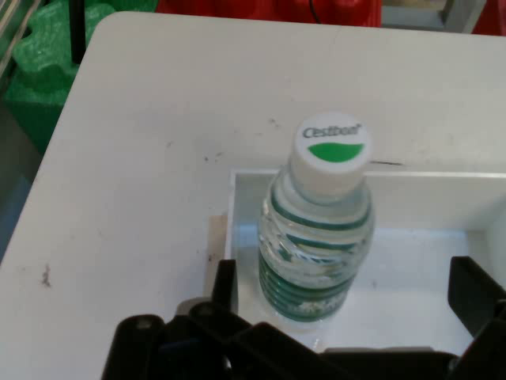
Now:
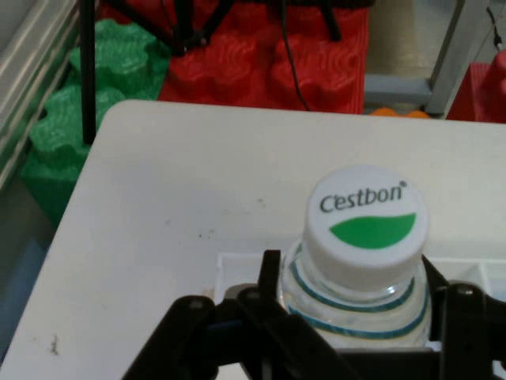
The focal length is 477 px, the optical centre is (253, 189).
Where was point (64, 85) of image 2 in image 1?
[49, 1]
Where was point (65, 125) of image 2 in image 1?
[51, 43]
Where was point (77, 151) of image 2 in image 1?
[65, 72]
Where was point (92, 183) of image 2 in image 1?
[84, 102]
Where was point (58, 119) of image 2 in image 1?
[44, 36]
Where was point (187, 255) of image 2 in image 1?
[192, 180]
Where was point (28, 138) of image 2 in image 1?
[12, 58]
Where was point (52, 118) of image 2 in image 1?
[37, 36]
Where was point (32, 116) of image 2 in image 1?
[15, 35]
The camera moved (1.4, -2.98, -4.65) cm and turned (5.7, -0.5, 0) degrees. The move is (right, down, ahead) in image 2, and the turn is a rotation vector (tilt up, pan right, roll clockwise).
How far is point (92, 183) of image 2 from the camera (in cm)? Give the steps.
Same point in image 1: (84, 102)
Lens distortion: small
With the camera's turn undone = (84, 102) rotated by (-5.7, 0.5, 0) degrees = (91, 151)
Shift in y = 151 - 183 = -32 px
Pixels from centre = 151 - 189 = -38 px
Depth = (focal length × move down - pixels from centre × move ahead) / shift = (477 × (-2.98) - (-38) × (-4.65)) / (-32) = (-1421.46 - 176.7) / (-32) = -1598.16 / (-32) = 49.9 cm
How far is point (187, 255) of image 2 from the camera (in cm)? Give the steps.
Same point in image 1: (192, 180)
Lens distortion: small
With the camera's turn undone = (192, 180) rotated by (-5.7, 0.5, 0) degrees = (196, 228)
Shift in y = 228 - 255 = -27 px
Pixels from centre = 228 - 189 = 39 px
Depth = (focal length × move down - pixels from centre × move ahead) / shift = (477 × (-2.98) - 39 × (-4.65)) / (-27) = (-1421.46 - (-181.35)) / (-27) = -1240.11 / (-27) = 45.9 cm
